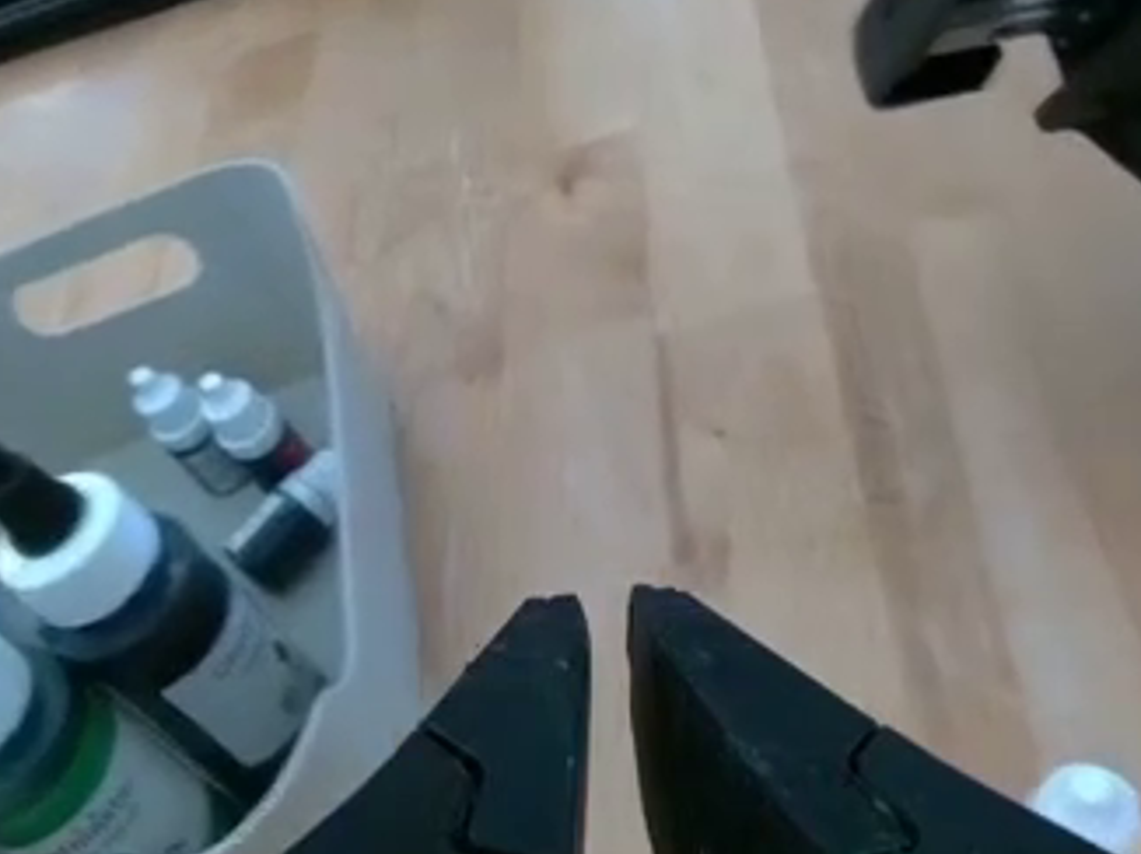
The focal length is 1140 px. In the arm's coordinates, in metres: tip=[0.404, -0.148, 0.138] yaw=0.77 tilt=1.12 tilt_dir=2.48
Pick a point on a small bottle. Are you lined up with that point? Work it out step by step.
Small bottle: at (33, 761)
Spot straight below the gripper: below the picture
Gap right in the picture ≈ -0.119 m
Gap up in the picture ≈ 0.036 m
Picture right, in the arm's axes = (cos(yaw), sin(yaw)) = (cos(0.77), sin(0.77)) = (0.718, 0.696)
Picture up, in the arm's axes = (-sin(yaw), cos(yaw)) = (-0.696, 0.718)
Move = gap right * picture right + gap up * picture up = -0.119 * (0.718, 0.696) + 0.036 * (-0.696, 0.718) = (-0.110, -0.057) m
Target = tip + move = (0.404, -0.148) + (-0.110, -0.057) = (0.294, -0.205) m
Distance to move = sqrt((-0.110)^2 + (-0.057)^2) = 0.124 m
Lined up (within 0.02 m)? 0.124 >= 0.02, so no
